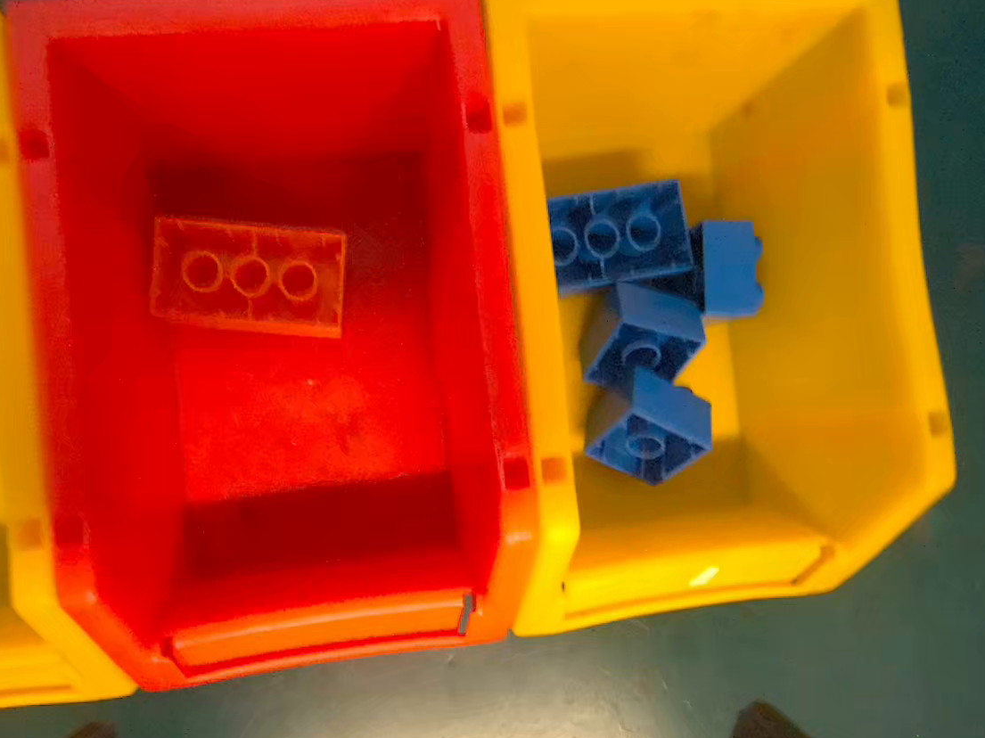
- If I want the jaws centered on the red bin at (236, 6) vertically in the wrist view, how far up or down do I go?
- 0.100 m up.
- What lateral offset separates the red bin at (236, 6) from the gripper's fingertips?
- 0.042 m to the left.
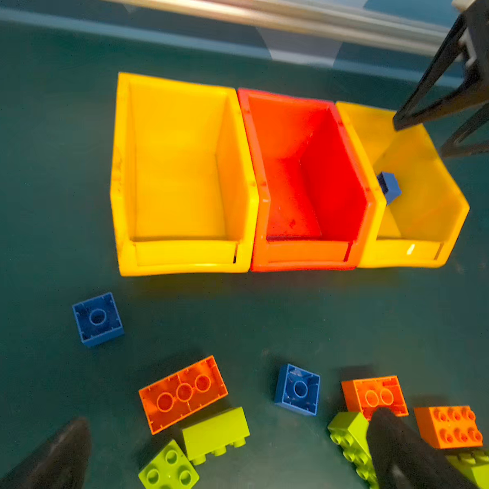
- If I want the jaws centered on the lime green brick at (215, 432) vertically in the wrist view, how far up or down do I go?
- 0.109 m down.
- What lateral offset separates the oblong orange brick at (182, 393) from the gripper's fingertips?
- 0.031 m to the left.
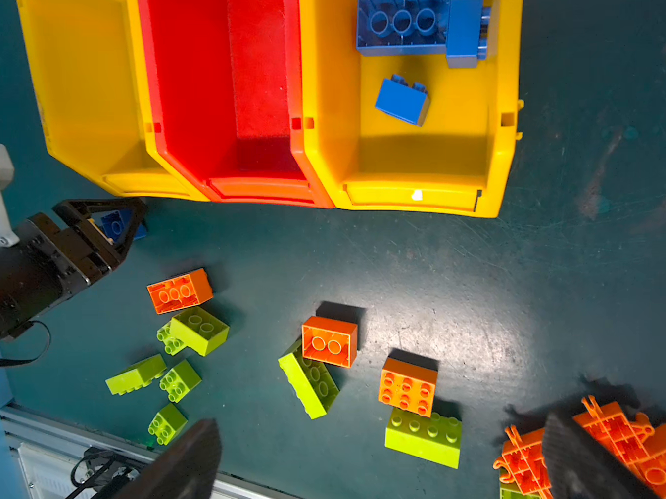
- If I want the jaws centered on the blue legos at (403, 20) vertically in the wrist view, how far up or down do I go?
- 0.114 m up.
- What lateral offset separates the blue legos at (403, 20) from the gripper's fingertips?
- 0.026 m to the right.
